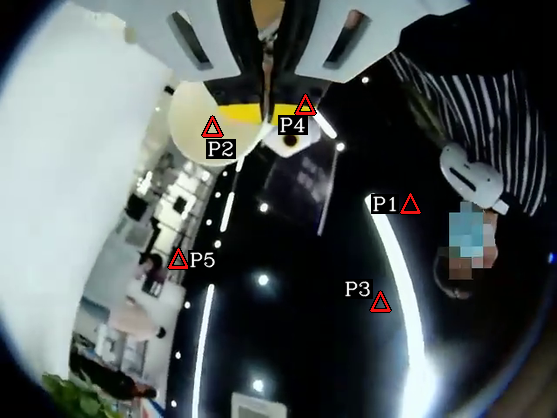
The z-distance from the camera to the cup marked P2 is 0.14 m.
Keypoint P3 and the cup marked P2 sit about 2.28 m from each other.
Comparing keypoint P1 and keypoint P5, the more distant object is keypoint P5.
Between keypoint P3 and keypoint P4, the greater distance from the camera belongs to keypoint P3.
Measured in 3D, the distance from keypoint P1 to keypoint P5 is 5.81 m.
